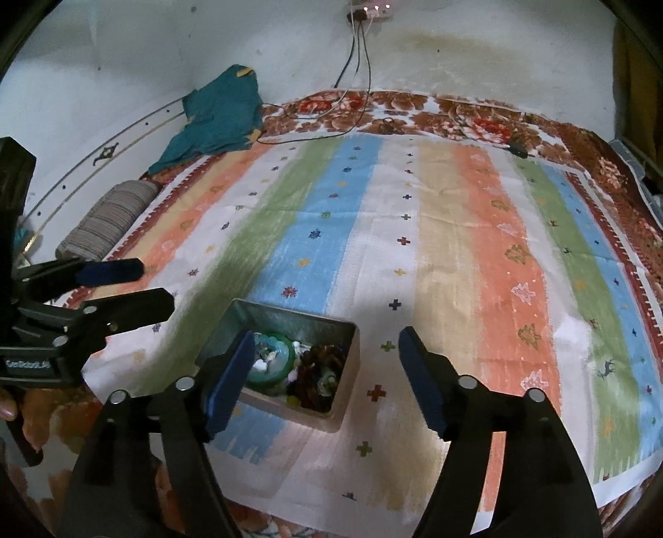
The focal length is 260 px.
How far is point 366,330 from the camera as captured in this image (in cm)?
29.3

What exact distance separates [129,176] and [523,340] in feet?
4.284

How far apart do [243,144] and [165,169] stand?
33.4cm

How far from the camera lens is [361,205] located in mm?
453

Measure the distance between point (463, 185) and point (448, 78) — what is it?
0.632m

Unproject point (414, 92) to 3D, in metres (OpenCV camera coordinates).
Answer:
(0.327, -0.690, 0.775)

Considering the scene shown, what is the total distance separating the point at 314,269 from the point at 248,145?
64.8 cm

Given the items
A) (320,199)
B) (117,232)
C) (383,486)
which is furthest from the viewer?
(117,232)

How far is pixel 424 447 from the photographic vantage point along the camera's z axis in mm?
182

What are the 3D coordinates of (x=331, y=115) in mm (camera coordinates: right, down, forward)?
(4, -580, 828)

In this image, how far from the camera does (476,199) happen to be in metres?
0.428

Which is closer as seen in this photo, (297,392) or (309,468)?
(309,468)

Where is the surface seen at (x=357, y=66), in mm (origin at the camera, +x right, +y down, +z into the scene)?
(107, -819, 779)

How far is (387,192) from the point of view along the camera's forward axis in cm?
47.1

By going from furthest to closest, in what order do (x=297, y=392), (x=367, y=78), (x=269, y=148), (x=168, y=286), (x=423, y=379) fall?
1. (x=367, y=78)
2. (x=269, y=148)
3. (x=168, y=286)
4. (x=297, y=392)
5. (x=423, y=379)

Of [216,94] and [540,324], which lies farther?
[216,94]

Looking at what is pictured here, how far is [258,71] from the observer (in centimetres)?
87.5

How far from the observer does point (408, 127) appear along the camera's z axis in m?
0.704

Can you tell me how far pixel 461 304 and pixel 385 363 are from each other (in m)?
0.128

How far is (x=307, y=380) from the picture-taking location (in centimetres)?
25.2

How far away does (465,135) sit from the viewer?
2.113ft

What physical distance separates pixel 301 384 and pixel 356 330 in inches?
3.55
